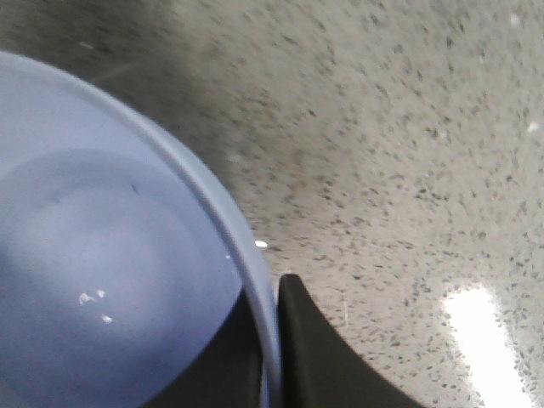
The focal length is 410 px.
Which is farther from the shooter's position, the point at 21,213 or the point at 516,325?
the point at 516,325

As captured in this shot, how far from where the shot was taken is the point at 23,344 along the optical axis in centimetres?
15.1

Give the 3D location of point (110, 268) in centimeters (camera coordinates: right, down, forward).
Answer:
(-6.1, 2.7, 15.4)

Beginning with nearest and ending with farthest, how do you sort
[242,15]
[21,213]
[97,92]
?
[97,92] → [21,213] → [242,15]

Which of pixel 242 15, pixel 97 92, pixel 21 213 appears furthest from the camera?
pixel 242 15

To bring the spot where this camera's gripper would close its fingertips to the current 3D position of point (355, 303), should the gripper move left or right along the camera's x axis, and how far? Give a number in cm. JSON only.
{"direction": "right", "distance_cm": 3.3}

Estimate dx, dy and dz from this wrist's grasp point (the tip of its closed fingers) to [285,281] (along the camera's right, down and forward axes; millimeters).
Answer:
(2, -9, -7)

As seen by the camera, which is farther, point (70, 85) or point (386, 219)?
point (386, 219)

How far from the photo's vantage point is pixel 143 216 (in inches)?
5.92

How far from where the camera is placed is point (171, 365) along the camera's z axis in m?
0.152

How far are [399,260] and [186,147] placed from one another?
0.100 meters

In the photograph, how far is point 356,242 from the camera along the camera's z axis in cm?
17.3

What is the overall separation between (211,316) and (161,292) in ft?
0.069

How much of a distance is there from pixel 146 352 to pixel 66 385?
0.030m

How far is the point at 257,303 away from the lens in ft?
0.316

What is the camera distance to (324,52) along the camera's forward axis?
0.544ft

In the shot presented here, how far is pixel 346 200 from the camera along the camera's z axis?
0.171 m

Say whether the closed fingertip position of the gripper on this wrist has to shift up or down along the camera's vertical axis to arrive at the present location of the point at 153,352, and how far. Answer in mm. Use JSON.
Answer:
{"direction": "down", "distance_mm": 25}

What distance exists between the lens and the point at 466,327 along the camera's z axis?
0.173 m

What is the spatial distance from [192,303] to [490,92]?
139 mm

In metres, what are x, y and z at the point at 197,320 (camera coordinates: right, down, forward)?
(-0.028, 0.045, 0.150)

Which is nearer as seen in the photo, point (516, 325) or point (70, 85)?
point (70, 85)

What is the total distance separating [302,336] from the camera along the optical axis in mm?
82

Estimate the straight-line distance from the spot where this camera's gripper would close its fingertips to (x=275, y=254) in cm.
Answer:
5.9

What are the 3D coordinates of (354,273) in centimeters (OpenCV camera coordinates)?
(3.3, 3.3, 17.4)

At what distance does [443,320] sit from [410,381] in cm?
3.0

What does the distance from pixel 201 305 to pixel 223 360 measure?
78mm
